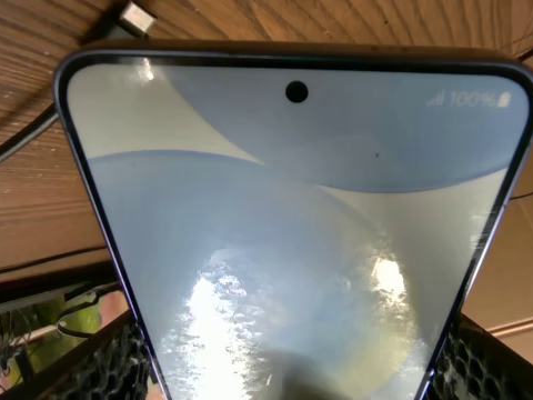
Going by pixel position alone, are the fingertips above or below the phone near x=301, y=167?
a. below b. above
a
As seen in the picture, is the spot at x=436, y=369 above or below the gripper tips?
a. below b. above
a
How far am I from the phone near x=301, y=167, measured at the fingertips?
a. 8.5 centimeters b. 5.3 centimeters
b
